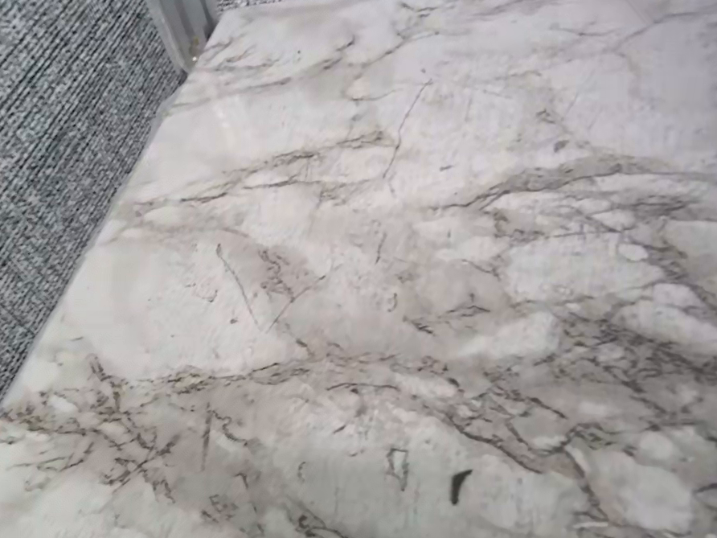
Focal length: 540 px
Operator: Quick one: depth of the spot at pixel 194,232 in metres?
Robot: 0.297 m
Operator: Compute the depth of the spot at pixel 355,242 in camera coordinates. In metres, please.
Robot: 0.271 m
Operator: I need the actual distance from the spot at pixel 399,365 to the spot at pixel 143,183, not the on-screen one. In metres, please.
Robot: 0.207 m
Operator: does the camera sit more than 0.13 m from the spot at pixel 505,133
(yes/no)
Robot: Yes
